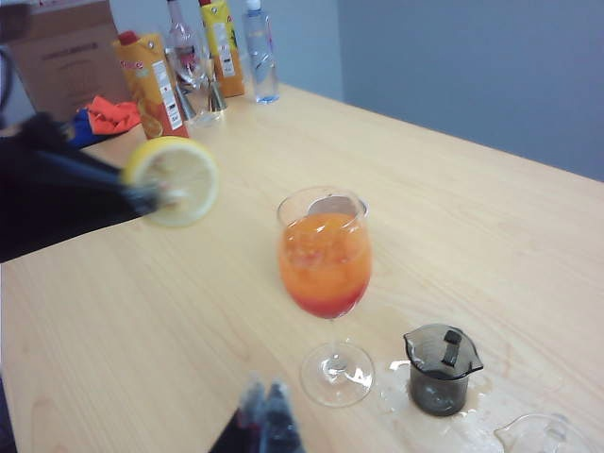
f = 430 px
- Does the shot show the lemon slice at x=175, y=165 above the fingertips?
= yes
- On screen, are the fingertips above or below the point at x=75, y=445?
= above
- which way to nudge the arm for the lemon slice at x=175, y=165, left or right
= left
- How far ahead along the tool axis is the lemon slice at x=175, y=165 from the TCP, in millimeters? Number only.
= 166
